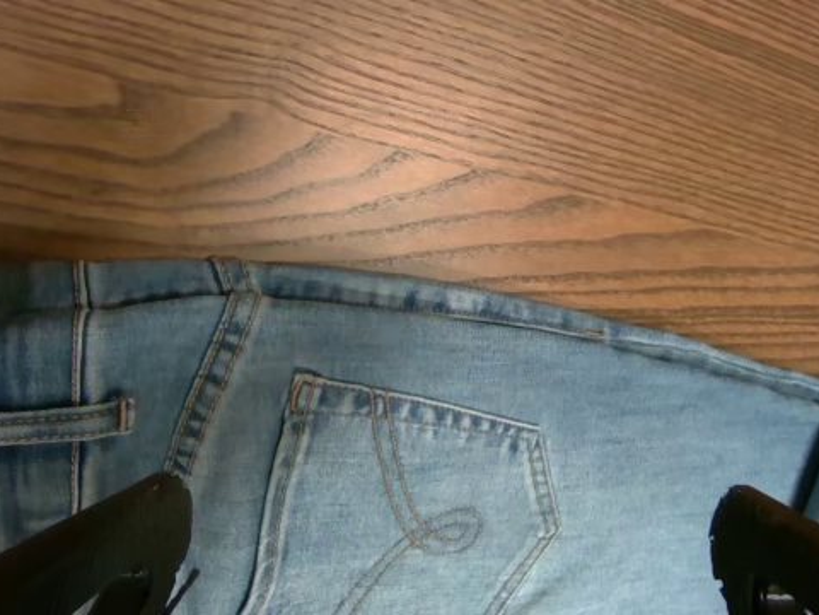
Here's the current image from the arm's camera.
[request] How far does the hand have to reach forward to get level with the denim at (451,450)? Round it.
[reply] approximately 13 centimetres
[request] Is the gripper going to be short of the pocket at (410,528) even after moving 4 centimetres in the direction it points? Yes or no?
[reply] yes
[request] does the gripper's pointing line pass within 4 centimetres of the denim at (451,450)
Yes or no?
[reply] no
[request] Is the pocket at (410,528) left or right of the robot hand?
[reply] left
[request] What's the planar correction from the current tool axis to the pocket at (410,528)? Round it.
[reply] left: 2 centimetres, down: 12 centimetres
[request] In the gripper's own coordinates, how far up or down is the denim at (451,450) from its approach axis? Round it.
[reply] down: 9 centimetres
